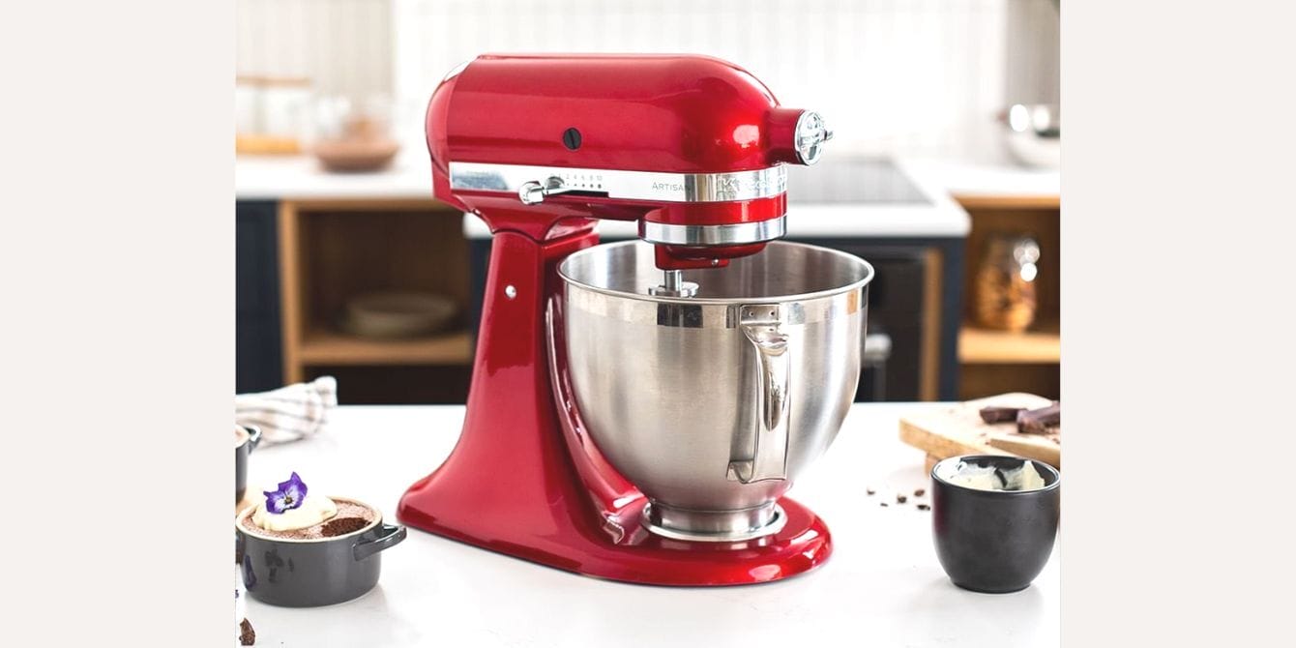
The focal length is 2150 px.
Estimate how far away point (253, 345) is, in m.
3.22
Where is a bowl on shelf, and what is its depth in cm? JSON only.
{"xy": [397, 315], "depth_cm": 332.2}
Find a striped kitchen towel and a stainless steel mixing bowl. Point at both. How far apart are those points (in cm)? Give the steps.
Striped kitchen towel: pixel (288, 410), depth: about 177.2 cm
Stainless steel mixing bowl: pixel (715, 376), depth: about 140.3 cm
Difference in the image plane: about 34.1 cm
Depth difference = 177.2 - 140.3 = 36.9 cm
Total distance = sqrt(difference in the image plane^2 + depth difference^2) = sqrt(34.1^2 + 36.9^2) = 50.2 cm
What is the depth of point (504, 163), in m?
1.52
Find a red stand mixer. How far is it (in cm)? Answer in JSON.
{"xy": [561, 342], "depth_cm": 156.8}
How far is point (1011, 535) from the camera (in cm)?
142.4
